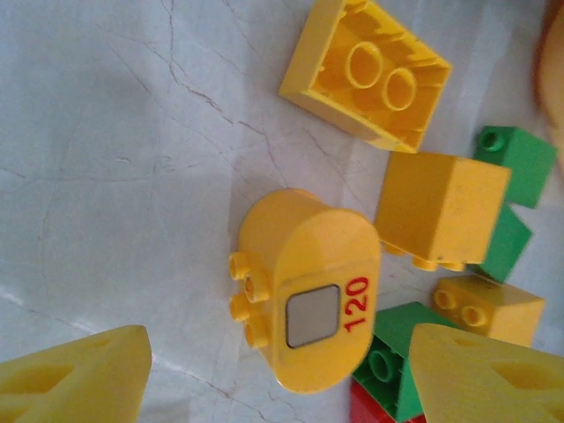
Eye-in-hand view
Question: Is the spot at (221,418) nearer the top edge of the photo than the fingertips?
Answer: No

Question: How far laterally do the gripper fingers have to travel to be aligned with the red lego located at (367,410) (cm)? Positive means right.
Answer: 4.0

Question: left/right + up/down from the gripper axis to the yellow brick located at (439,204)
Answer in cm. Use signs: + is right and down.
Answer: [5.6, -2.2]

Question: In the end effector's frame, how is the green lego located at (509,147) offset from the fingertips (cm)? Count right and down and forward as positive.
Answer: [10.2, -3.2, 8.1]

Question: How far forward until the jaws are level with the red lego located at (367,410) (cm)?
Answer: 3.1

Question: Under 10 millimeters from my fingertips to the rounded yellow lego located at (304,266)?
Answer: No

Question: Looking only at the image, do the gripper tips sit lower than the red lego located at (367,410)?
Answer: No

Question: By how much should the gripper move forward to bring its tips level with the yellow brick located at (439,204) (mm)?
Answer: 41

